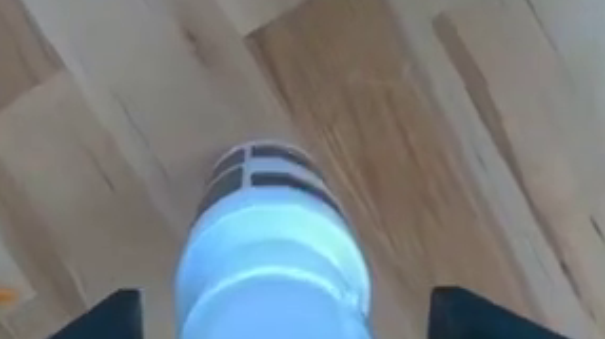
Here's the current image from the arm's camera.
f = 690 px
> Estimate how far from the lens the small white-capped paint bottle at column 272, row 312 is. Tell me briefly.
Approximately 3.8 inches.
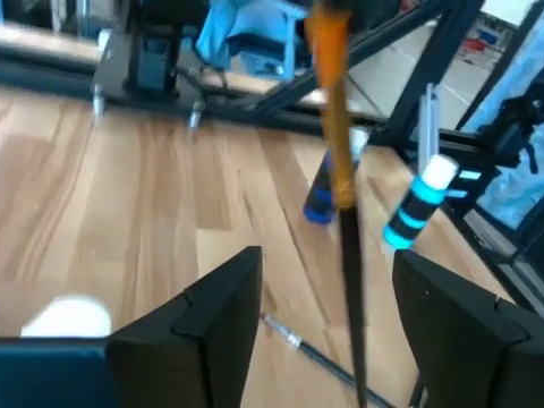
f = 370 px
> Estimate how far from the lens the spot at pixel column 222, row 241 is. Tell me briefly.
Approximately 12.6 inches.
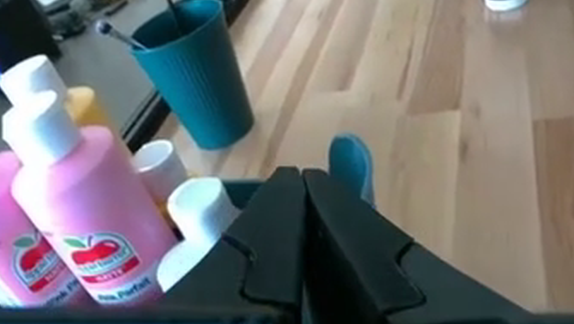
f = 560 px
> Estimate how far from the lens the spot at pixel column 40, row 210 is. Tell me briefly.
Approximately 8.9 inches.
